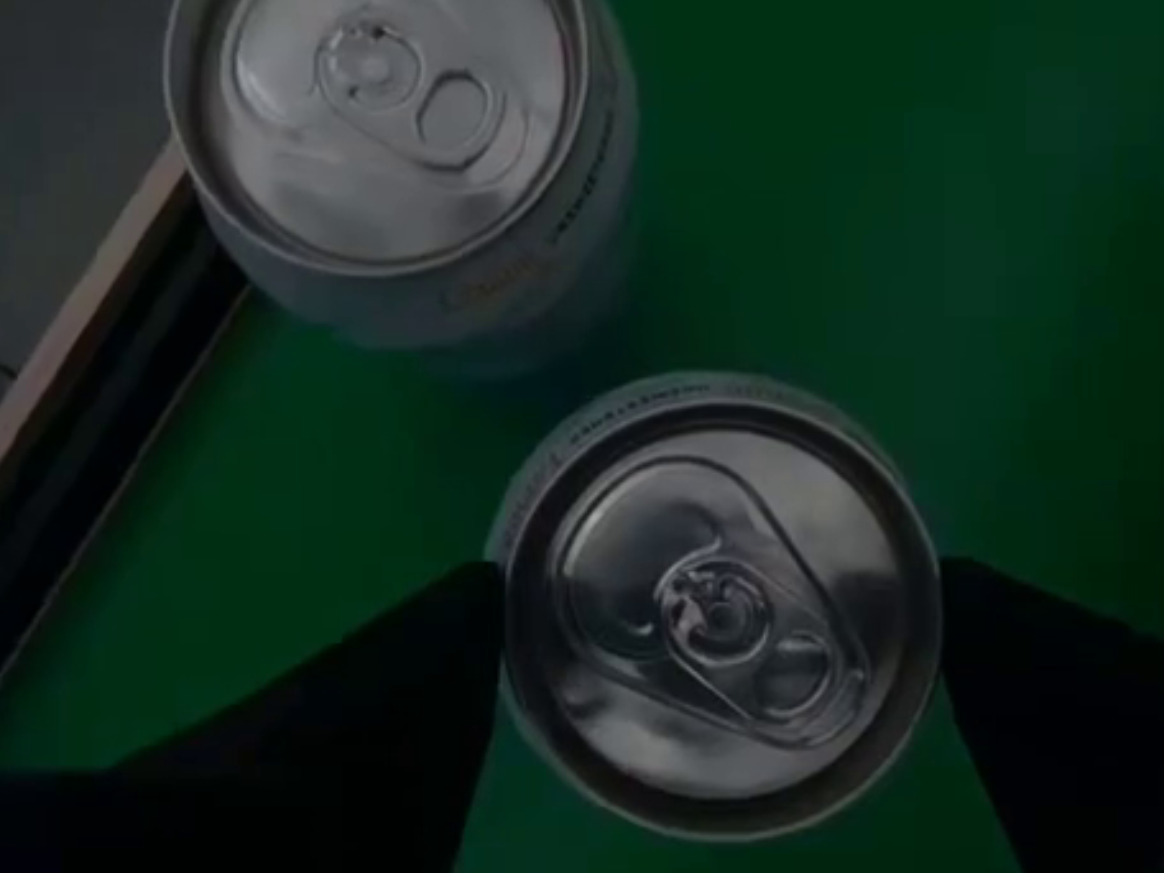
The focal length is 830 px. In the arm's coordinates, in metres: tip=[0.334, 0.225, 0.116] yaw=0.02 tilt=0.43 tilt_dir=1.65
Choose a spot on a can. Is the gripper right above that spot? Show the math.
Can: pixel (710, 547)
Going straight down, the gripper lands at: (710, 603)
Error right in the image: about -0.001 m
Error up in the image: about 0.008 m
Image right, in the arm's axes = (cos(yaw), sin(yaw)) = (cos(0.02), sin(0.02)) = (1.000, 0.020)
Image up, in the arm's axes = (-sin(yaw), cos(yaw)) = (-0.020, 1.000)
Move = error right * image right + error up * image up = -0.001 * (1.000, 0.020) + 0.008 * (-0.020, 1.000) = (-0.001, 0.008) m
New position = tip + move = (0.334, 0.225) + (-0.001, 0.008) = (0.333, 0.233) m
Length of the move = sqrt((-0.001)^2 + 0.008^2) = 0.008 m
Lined up (within 0.02 m)? 0.008 < 0.02, so yes
